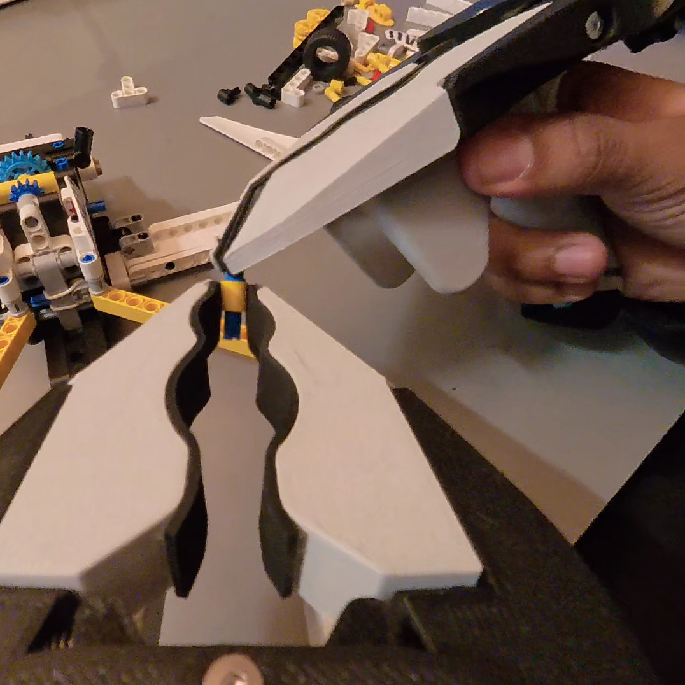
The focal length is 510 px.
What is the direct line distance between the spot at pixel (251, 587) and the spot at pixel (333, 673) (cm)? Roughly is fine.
13 centimetres.
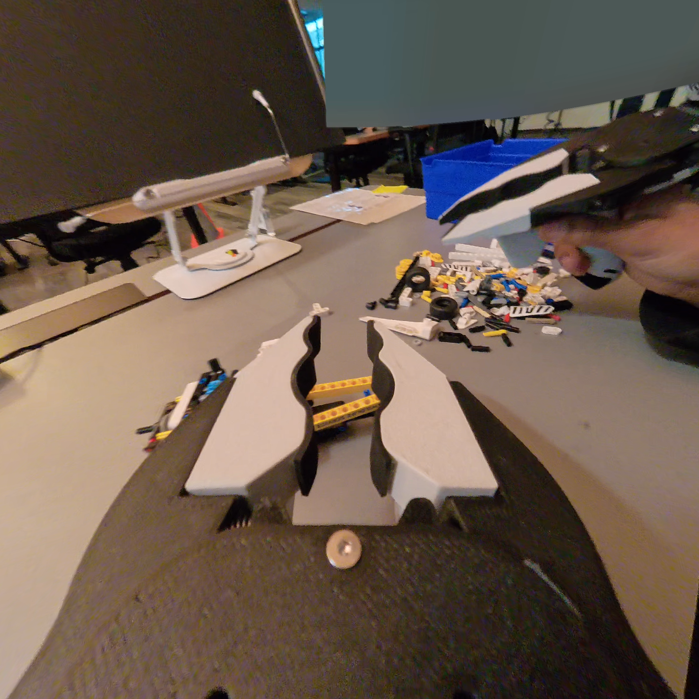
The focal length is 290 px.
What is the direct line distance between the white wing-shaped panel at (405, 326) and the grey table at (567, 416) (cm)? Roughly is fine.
16 centimetres.
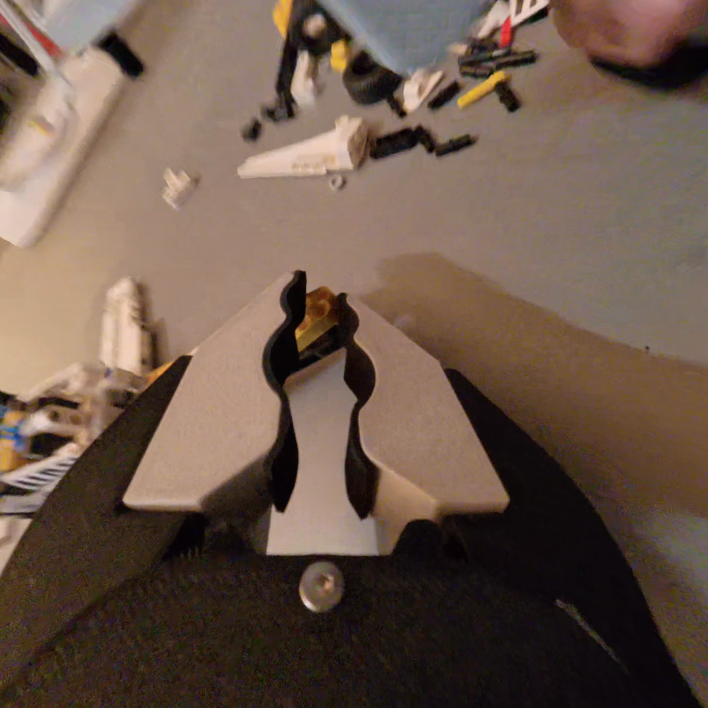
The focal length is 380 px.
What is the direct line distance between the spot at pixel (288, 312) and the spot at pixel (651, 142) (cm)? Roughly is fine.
14 centimetres.
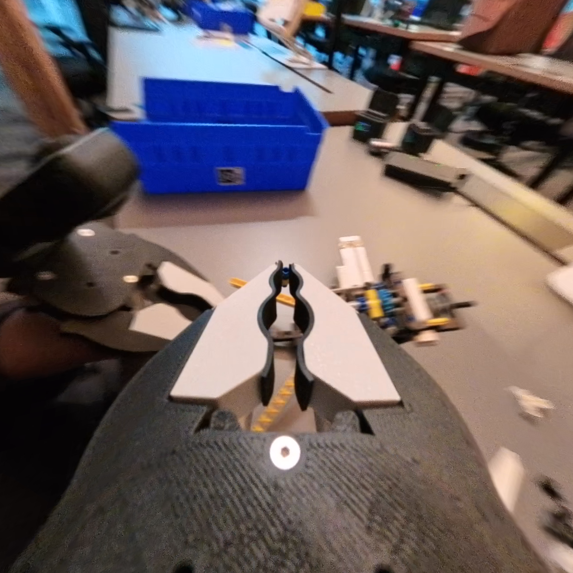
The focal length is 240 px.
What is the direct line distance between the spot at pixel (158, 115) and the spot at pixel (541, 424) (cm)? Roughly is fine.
69 centimetres.
